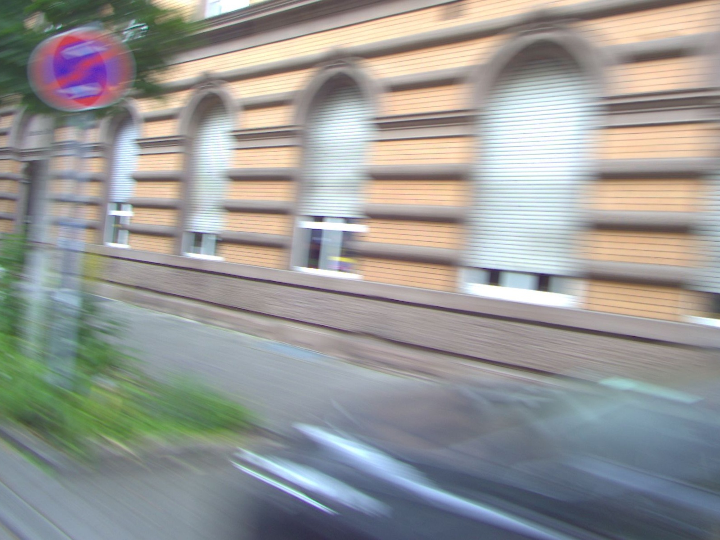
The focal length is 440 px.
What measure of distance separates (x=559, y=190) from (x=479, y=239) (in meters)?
1.19

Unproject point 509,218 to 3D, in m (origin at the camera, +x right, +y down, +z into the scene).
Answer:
(2.06, -0.69, 6.15)

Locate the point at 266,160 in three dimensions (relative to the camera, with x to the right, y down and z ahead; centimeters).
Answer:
(-172, -191, 818)

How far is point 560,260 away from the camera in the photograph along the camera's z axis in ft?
19.0

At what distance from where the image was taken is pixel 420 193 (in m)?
6.50

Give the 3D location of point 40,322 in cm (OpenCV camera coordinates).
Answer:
(-314, 50, 437)

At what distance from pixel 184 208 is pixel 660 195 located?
8593mm

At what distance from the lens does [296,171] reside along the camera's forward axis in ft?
25.7

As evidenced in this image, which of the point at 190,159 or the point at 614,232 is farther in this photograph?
the point at 190,159

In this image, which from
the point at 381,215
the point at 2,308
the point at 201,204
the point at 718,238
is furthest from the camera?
the point at 201,204

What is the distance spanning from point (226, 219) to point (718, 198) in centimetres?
759

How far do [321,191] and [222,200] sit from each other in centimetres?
210

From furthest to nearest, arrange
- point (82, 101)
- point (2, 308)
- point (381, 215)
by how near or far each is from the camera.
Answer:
point (381, 215) > point (2, 308) > point (82, 101)

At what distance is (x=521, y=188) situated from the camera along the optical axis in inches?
240

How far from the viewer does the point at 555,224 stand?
5838mm

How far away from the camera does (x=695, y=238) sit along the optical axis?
4772mm

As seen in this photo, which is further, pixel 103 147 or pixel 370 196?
pixel 103 147

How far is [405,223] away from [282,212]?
94.5 inches

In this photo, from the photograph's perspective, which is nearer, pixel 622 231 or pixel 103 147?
pixel 622 231

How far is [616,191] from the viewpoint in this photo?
5195 mm

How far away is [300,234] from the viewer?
8051 millimetres

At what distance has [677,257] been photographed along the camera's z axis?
4.84 metres

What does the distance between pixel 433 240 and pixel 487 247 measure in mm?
763
